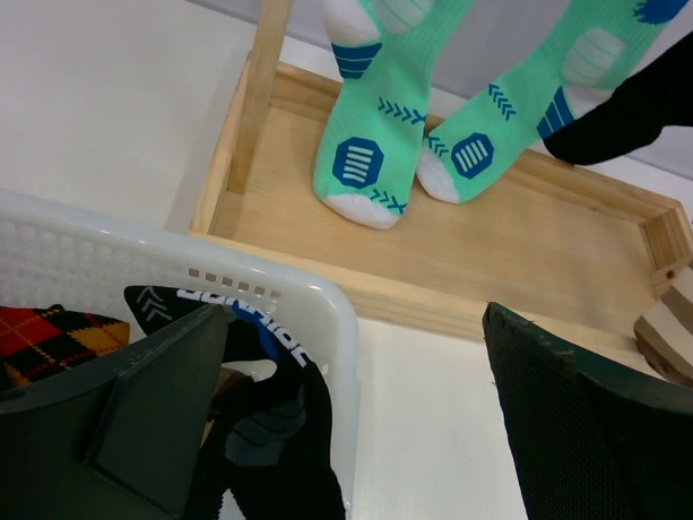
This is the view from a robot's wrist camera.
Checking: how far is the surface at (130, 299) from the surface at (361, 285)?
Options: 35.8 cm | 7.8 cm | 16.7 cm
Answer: 16.7 cm
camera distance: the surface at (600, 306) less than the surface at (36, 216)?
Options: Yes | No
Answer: No
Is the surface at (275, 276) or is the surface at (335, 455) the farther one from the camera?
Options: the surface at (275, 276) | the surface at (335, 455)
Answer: the surface at (275, 276)
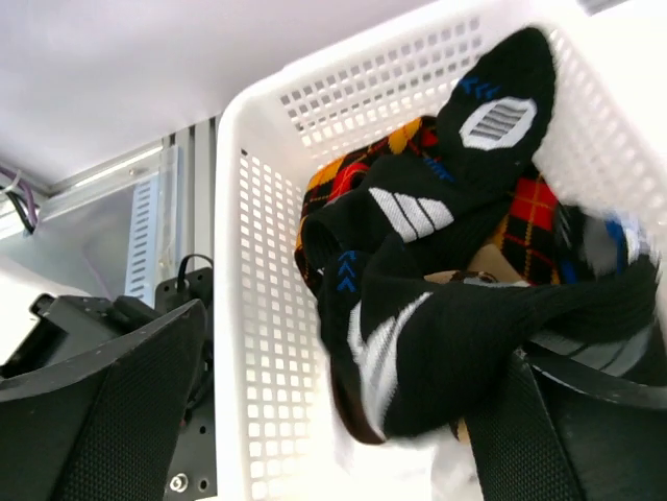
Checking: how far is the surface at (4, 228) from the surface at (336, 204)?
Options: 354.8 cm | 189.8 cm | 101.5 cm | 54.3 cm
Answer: 54.3 cm
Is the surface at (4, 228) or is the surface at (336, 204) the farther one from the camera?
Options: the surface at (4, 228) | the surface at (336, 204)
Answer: the surface at (4, 228)
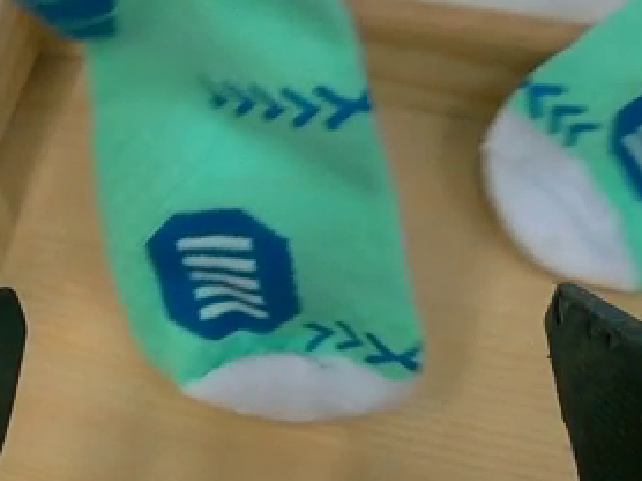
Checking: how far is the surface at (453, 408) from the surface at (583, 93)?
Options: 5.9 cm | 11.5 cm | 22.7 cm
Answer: 11.5 cm
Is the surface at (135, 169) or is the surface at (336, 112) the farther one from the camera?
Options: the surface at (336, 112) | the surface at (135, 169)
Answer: the surface at (135, 169)
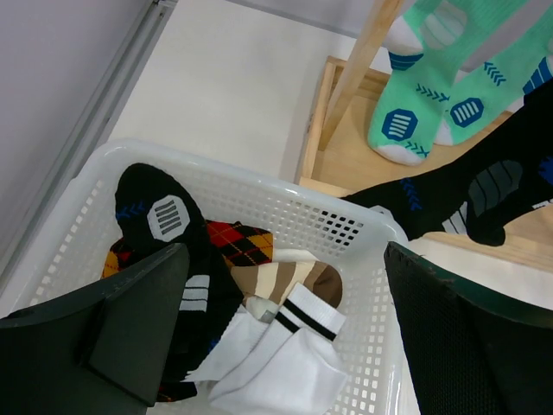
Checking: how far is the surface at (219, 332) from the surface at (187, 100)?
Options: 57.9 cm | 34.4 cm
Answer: 34.4 cm
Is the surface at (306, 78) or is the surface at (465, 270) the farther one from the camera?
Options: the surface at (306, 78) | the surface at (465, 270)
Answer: the surface at (306, 78)
